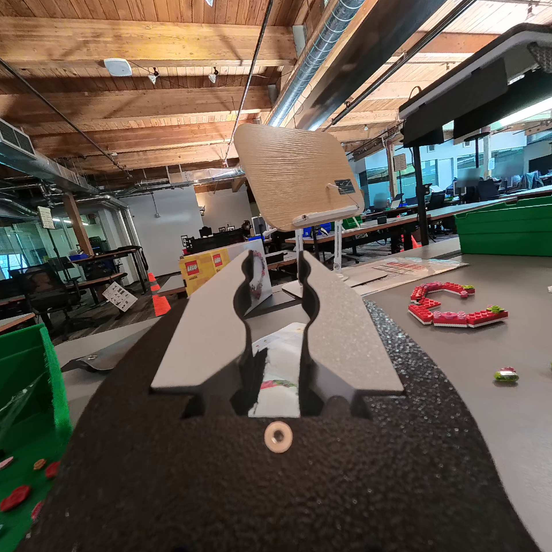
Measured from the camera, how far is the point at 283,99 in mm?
3447

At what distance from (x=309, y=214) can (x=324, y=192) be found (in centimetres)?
12.6

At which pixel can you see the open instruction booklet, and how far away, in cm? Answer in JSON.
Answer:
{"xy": [280, 355], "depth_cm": 28.4}

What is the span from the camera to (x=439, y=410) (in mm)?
58

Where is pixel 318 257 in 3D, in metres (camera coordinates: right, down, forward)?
(0.335, -0.145, 1.841)

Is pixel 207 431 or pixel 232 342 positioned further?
pixel 232 342

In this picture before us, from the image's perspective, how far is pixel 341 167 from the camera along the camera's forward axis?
2.035 ft

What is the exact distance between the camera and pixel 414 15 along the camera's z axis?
6.611 ft

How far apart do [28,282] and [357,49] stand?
17.185 ft

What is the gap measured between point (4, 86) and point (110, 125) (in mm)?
1238

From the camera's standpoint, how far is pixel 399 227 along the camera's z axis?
85.82 inches

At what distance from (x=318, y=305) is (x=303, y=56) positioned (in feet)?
11.882

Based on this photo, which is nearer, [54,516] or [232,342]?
[54,516]

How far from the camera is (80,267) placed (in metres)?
4.983

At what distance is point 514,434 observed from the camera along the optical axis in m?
0.154

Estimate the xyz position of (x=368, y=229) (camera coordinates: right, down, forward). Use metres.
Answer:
(0.777, -0.396, 1.951)

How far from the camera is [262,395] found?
210 millimetres

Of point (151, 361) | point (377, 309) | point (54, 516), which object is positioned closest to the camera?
point (54, 516)

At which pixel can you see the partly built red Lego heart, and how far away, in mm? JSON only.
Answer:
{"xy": [450, 319], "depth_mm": 282}
